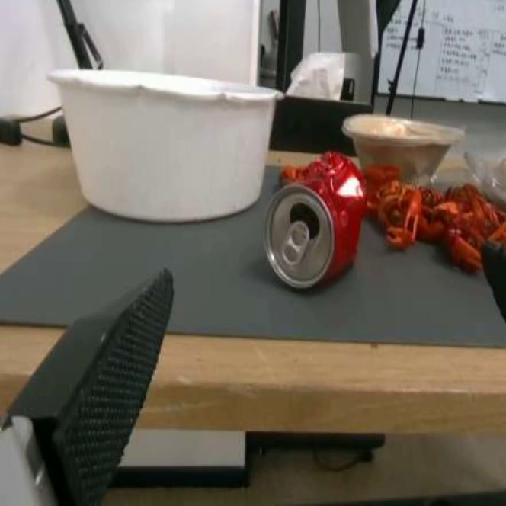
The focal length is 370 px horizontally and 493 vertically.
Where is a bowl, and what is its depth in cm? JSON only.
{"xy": [170, 148], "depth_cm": 30.9}
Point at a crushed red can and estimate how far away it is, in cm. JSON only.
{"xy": [315, 217], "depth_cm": 24.8}
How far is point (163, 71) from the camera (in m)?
0.745
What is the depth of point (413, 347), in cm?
21.8
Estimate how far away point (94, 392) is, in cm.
7.6
